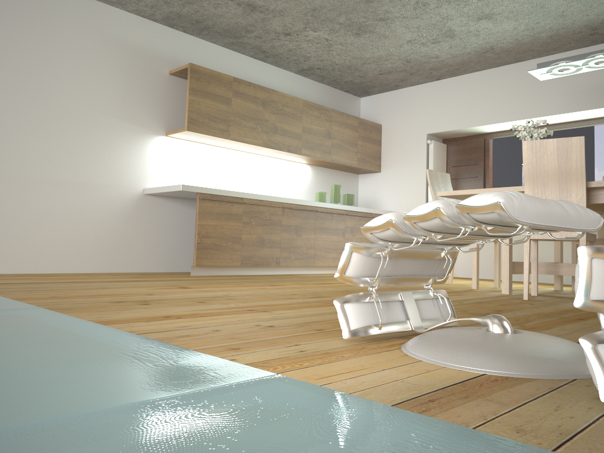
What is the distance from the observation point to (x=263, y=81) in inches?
242

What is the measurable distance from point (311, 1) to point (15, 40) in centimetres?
248

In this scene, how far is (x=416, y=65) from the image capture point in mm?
6083

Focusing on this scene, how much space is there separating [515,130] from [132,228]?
4.51m

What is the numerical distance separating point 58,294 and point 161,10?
10.5ft

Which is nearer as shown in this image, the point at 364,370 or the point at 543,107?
the point at 364,370

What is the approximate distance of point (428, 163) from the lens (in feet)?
21.9

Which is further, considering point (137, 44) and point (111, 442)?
point (137, 44)

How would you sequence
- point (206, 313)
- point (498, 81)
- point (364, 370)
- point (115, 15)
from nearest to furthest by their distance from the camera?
point (364, 370) → point (206, 313) → point (115, 15) → point (498, 81)

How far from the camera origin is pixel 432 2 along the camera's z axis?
455 cm

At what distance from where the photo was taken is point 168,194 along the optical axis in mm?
4938

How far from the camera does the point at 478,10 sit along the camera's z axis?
4666 mm

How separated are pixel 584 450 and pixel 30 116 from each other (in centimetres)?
456

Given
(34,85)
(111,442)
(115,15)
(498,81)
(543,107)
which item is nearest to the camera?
(111,442)

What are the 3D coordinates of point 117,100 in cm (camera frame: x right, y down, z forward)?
(-171, -102, 484)

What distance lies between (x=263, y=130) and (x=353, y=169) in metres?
1.75

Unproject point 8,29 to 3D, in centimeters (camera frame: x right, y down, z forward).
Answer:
(-235, -145, 419)

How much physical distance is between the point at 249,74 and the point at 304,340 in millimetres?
4860

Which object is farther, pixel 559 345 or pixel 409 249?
pixel 409 249

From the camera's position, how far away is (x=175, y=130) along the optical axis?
5271mm

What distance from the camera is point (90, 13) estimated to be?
4.68 meters

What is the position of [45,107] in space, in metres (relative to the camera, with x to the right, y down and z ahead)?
(-2.15, -0.86, 4.38)

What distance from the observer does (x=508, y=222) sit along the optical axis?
123 cm
